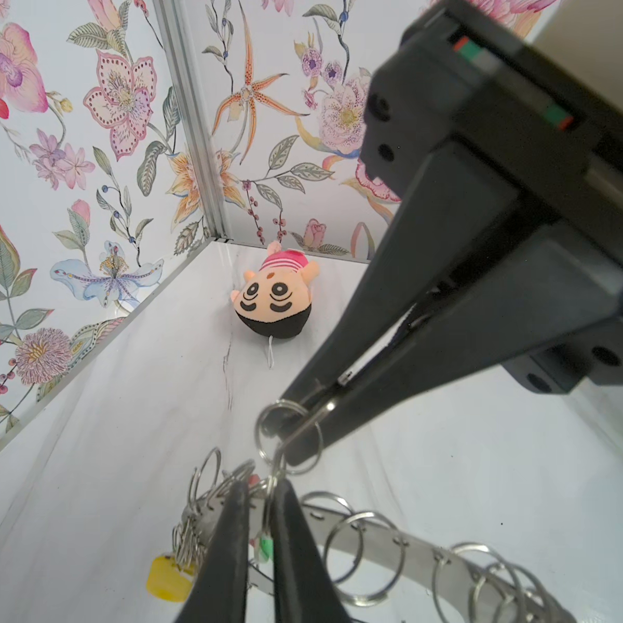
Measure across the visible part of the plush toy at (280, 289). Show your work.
Physical size ≈ 15.3 cm
Edge pixels: (253, 330), (304, 254)
Size in pixels = sqrt((304 - 253)^2 + (330 - 254)^2) = 92 px
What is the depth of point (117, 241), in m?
0.664
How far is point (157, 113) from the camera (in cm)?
68.1
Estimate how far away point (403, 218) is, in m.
0.080
